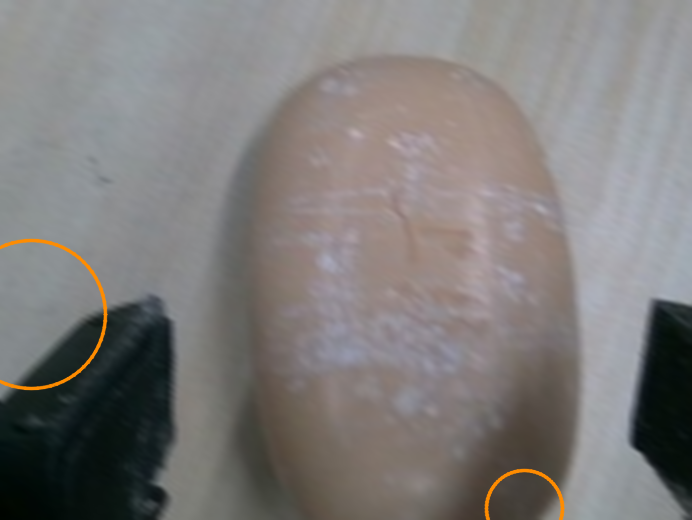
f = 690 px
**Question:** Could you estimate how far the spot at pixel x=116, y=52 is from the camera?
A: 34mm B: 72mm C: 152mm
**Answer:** C

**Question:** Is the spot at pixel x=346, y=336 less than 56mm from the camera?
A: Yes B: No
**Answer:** B

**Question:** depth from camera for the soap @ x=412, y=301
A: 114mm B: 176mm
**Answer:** A

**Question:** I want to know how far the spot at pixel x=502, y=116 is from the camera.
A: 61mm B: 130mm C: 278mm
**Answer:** B

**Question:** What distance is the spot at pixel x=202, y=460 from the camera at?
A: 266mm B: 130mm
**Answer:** B

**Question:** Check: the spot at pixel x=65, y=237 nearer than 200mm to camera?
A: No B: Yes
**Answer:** B

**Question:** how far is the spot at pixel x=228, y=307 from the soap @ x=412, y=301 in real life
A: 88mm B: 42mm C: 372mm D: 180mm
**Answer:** B

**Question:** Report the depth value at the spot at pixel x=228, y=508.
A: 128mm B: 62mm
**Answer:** A

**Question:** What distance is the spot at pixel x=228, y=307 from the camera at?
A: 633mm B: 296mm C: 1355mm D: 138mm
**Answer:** D

